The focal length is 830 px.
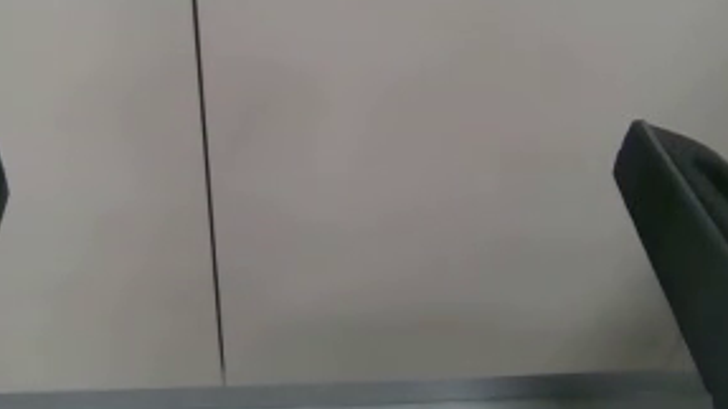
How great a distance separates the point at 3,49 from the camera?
0.47 metres

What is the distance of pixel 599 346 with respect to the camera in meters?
0.76

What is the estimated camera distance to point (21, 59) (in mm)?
481

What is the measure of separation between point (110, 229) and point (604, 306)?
0.41m

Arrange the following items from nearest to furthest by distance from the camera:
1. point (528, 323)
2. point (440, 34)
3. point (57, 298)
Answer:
point (440, 34) < point (57, 298) < point (528, 323)

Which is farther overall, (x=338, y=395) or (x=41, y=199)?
(x=338, y=395)

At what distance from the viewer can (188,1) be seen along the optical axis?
476 millimetres

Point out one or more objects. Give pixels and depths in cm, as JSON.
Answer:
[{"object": "closed cabinet doors", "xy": [462, 29], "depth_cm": 52.2}]

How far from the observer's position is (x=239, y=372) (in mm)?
713

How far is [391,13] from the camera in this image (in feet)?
1.66

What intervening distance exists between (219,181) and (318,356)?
21.6cm

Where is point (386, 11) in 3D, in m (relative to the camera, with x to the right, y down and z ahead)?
(0.012, -0.117, 0.504)

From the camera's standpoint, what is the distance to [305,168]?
57.6 centimetres

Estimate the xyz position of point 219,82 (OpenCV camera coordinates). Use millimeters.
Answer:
(-93, -77, 516)

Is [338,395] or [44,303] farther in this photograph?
[338,395]

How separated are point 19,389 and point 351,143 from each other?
37.0 cm

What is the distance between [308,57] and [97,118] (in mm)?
141

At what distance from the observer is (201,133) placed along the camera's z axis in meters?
0.54
